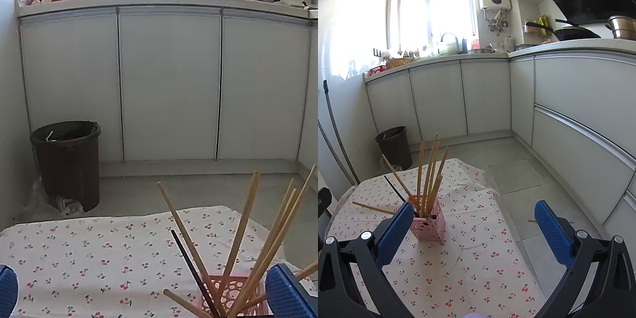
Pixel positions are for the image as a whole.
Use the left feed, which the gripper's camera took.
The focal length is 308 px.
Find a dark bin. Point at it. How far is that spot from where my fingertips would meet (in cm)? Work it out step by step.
Where the fingertips would meet: at (142, 263), depth ~ 13.1 cm
Dark bin: at (66, 162), depth ~ 99.7 cm
Ahead = object depth - fingertip depth = 99.7 - 13.1 = 86.6 cm
Right of the fingertips ~ -25.2 cm
Down from the fingertips ~ -10.4 cm
Total distance = sqrt(ahead**2 + right**2 + down**2) = sqrt(86.6**2 + (-25.2)**2 + (-10.4)**2) = 90.8 cm
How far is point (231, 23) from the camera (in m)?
1.037
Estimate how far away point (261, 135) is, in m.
1.255
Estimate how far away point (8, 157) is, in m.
1.014
